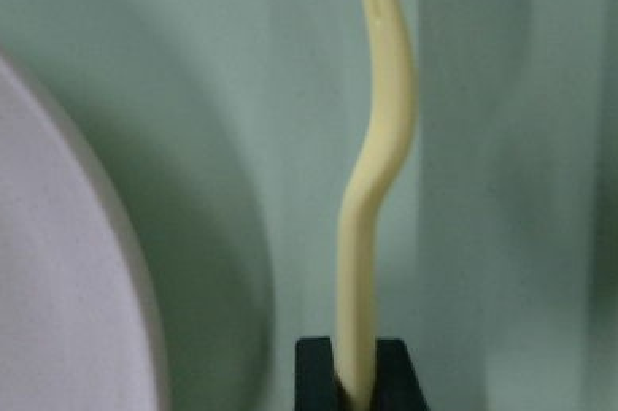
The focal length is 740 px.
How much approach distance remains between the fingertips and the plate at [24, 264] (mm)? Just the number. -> 27
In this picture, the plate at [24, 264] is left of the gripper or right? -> left
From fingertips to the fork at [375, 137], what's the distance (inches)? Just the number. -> 2.2
